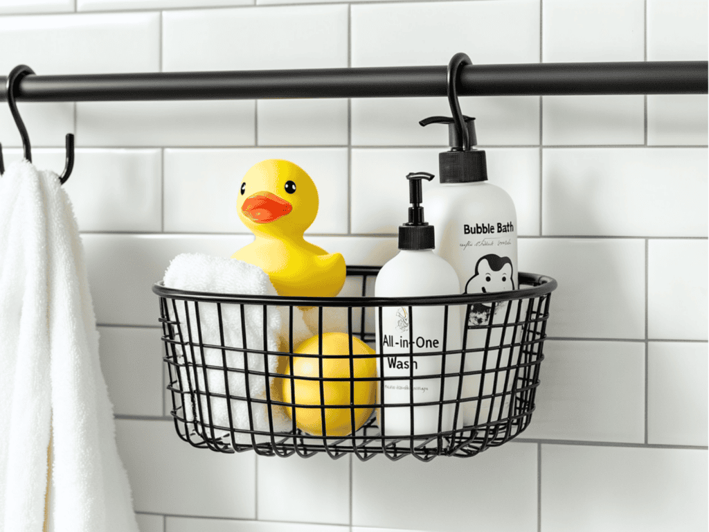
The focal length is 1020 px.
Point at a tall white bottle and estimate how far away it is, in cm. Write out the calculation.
Position in the image: (478, 267)
Opposite edges: (463, 116), (499, 418)
Apparent size = sqrt((499 - 463)^2 + (418 - 116)^2) = 304 px
Real size ≈ 21.9 cm
Distance = focal length * real size / apparent size = 1020 * 21.9 / 304 = 73.5 cm
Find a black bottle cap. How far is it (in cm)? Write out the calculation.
Position in the image: (415, 217)
Opposite edges: (415, 249), (418, 172)
Apparent size = sqrt((418 - 415)^2 + (249 - 172)^2) = 77 px
Real size ≈ 5.4 cm
Distance = focal length * real size / apparent size = 1020 * 5.4 / 77 = 71.5 cm
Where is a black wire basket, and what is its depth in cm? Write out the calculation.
Position in the image: (354, 377)
Opposite edges: (169, 374), (538, 368)
Apparent size = sqrt((538 - 169)^2 + (374 - 368)^2) = 369 px
Real size ≈ 26.0 cm
Distance = focal length * real size / apparent size = 1020 * 26.0 / 369 = 71.9 cm
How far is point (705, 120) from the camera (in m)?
0.809
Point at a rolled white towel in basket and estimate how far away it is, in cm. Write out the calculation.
Position in the image: (232, 337)
Opposite edges: (215, 258), (242, 442)
Apparent size = sqrt((242 - 215)^2 + (442 - 258)^2) = 186 px
Real size ≈ 13.2 cm
Distance = focal length * real size / apparent size = 1020 * 13.2 / 186 = 72.4 cm
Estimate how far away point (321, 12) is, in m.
0.856
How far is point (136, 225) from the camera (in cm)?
89.2
